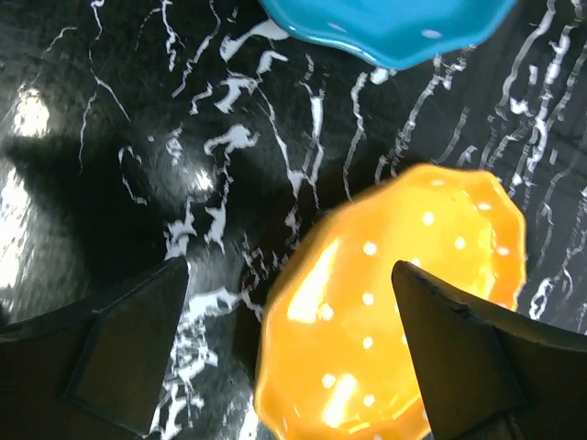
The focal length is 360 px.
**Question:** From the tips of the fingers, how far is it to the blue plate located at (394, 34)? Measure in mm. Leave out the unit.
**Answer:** 110

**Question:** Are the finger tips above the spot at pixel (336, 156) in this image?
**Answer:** no

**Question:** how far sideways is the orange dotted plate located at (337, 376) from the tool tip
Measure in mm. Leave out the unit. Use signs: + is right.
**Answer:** 27

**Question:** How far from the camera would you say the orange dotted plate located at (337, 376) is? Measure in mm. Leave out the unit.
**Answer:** 210

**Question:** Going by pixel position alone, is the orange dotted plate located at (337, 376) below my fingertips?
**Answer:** yes

